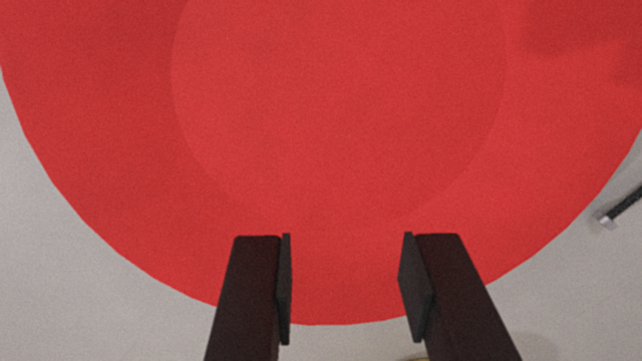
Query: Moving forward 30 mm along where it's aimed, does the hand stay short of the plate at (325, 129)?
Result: yes
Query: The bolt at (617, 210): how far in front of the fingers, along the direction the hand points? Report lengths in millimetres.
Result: about 66 mm
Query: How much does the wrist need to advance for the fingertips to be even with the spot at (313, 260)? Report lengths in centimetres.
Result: about 6.0 cm
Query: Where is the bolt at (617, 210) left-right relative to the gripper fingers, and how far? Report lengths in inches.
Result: 5.6 in to the right
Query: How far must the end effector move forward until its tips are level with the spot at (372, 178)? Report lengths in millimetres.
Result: about 67 mm
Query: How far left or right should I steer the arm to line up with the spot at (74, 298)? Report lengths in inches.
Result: 5.7 in to the left
